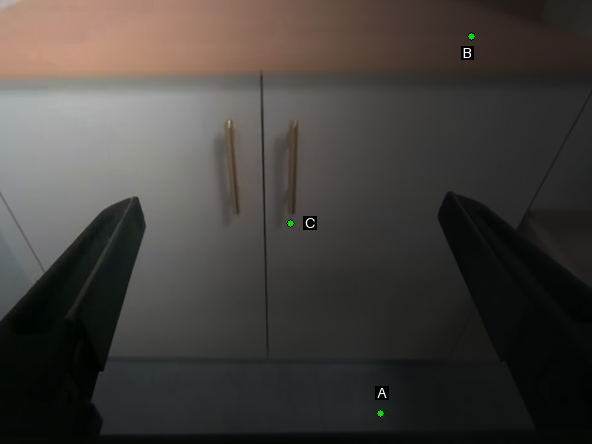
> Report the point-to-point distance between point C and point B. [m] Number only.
0.354
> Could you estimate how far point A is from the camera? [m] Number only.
0.917
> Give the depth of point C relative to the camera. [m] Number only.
0.621
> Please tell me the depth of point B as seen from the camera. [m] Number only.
0.542
